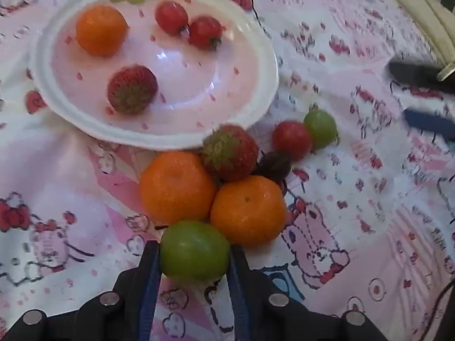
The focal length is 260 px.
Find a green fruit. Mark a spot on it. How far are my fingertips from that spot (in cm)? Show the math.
Where the fingertips would meet: at (192, 252), depth ≈ 13.1 cm
Green fruit: at (194, 251), depth ≈ 10.6 cm
Forward = object depth − fingertip depth = 10.6 − 13.1 = -2.5 cm
Right of the fingertips ≈ 0.1 cm
Down from the fingertips ≈ -0.7 cm
Straight-line distance = √(forward² + right² + down²) = √((-2.5)² + 0.1² + (-0.7)²) = 2.6 cm
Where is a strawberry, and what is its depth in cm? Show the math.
Location: (229, 150)
Opposite edges: (210, 134), (250, 172)
Apparent span = √((250 − 210)² + (172 − 134)²) = 55 px
Actual span ≈ 3.0 cm
Depth = focal length × actual span / apparent span = 260 × 3.0 / 55 = 14.2 cm
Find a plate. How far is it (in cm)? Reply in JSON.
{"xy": [206, 89], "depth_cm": 20.1}
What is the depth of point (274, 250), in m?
0.15
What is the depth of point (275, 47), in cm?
22.9
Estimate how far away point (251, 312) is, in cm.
7.4
